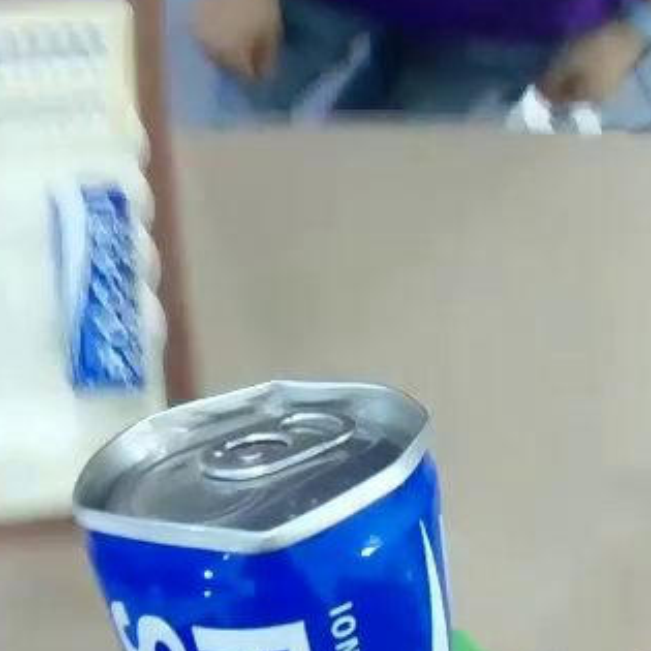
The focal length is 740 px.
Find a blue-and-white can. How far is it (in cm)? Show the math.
Pixel: (98, 265)
Opposite edges: (58, 292), (142, 283)
Size in the image = √((142 - 58)² + (292 - 283)²) = 84 px
Physical size ≈ 5.7 cm
Distance from the camera = focal length × physical size / size in the image = 740 × 5.7 / 84 = 50.2 cm
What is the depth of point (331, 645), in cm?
9.5
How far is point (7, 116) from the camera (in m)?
0.460
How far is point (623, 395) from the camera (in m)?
0.606
